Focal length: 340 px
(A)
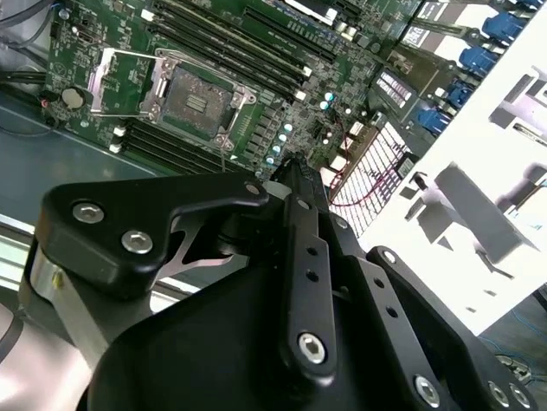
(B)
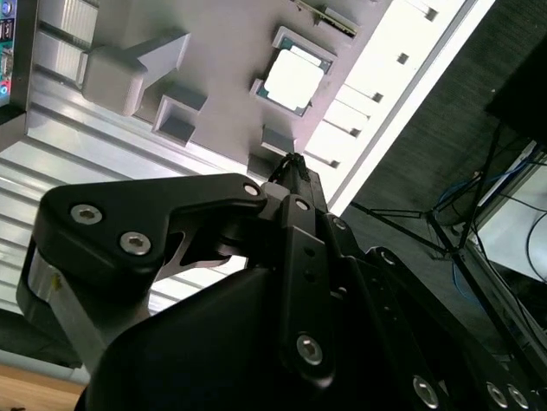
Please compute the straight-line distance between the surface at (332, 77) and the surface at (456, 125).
Around 1089mm.

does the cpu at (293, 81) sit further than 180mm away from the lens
Yep.

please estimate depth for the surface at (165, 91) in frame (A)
Around 331mm.

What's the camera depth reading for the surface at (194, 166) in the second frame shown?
Around 372mm.

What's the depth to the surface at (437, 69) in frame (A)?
Around 218mm.

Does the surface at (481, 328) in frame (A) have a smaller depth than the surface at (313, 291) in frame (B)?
Nope.

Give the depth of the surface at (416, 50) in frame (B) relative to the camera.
Around 307mm.

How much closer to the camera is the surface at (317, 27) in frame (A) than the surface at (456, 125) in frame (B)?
909mm.

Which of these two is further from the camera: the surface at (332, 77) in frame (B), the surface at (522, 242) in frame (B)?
The surface at (522, 242) in frame (B).

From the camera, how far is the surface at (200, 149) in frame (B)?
Around 361mm.

